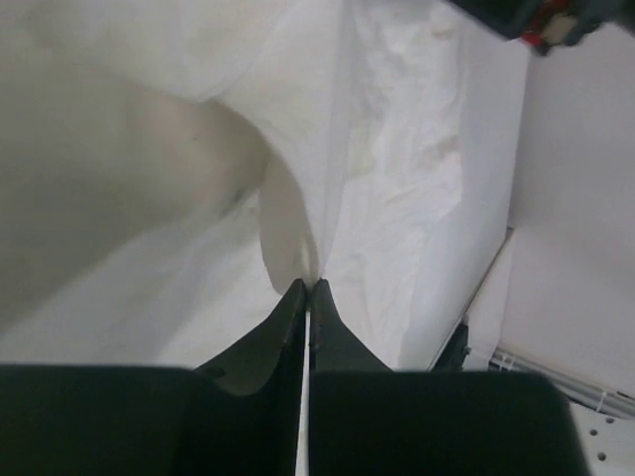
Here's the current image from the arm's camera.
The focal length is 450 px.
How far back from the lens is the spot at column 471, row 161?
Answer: That's 41.9 cm.
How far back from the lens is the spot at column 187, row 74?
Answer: That's 14.2 cm.
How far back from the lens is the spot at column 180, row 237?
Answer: That's 16.2 cm.
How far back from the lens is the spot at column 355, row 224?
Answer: That's 26.7 cm.
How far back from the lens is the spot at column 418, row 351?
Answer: That's 44.7 cm.
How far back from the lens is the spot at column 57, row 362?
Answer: That's 13.8 cm.
